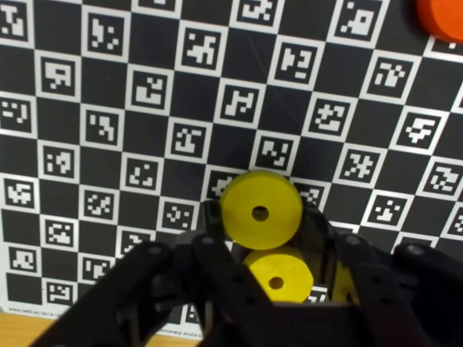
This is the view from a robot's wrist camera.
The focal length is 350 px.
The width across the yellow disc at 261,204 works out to 3.5 cm.
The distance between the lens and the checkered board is 15.6 cm.
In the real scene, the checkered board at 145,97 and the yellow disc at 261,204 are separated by 7.0 cm, point to point.
